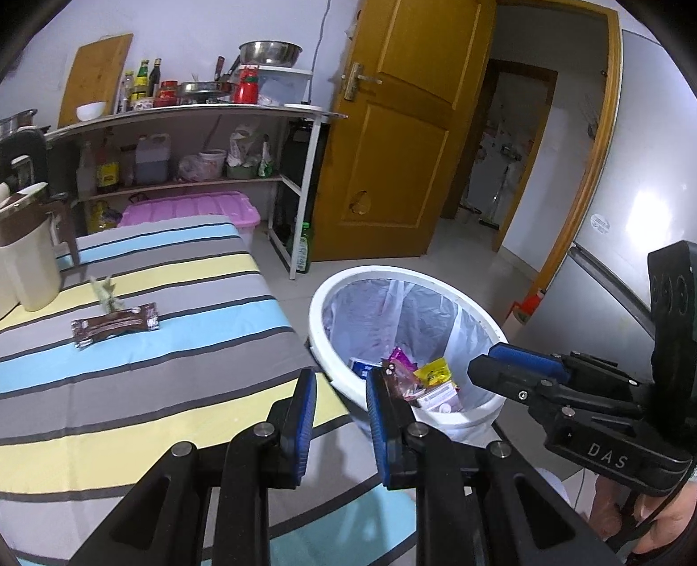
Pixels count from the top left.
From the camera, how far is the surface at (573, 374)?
4.8 in
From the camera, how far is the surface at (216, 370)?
7.6 in
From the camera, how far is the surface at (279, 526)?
4.2 in
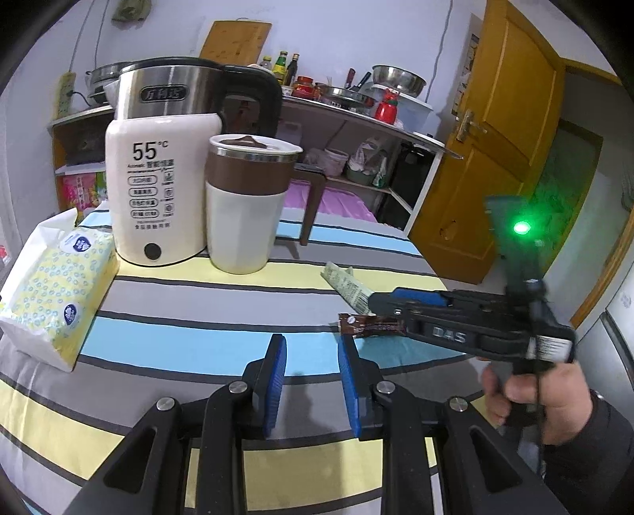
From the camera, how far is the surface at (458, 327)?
4.8 in
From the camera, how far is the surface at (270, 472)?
4.7 in
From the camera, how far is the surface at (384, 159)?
42.2 in
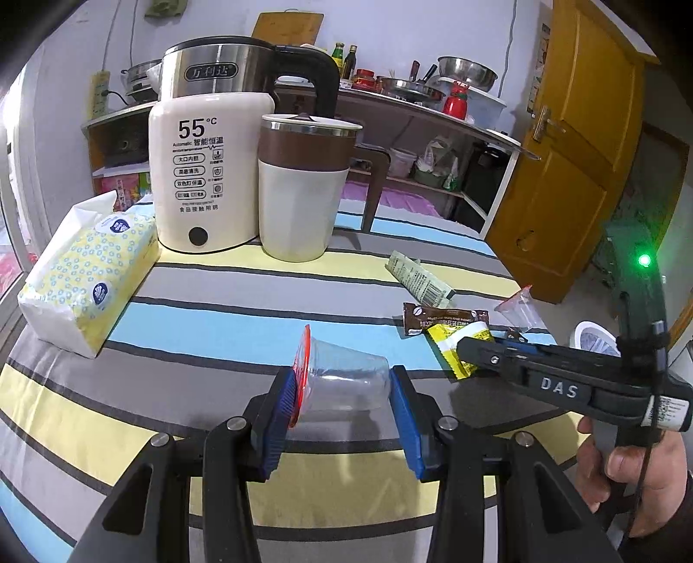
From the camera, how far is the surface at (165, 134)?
6.2 in
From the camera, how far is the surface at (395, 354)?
7.7 in
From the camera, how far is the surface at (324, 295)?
9.1 in
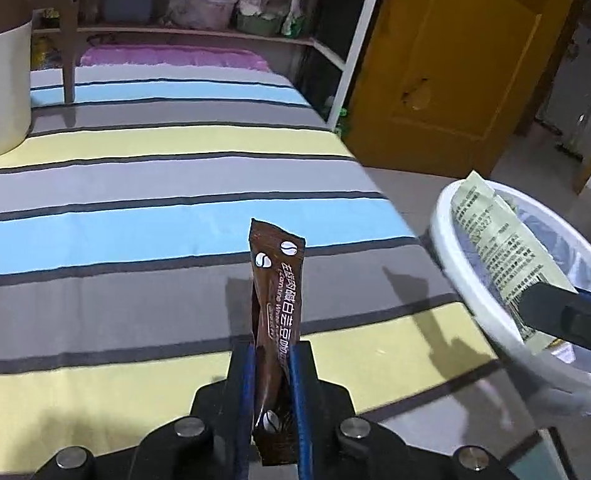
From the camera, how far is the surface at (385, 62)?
44.1 in
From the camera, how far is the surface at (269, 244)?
5.9 in
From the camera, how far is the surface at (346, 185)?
11.5 in
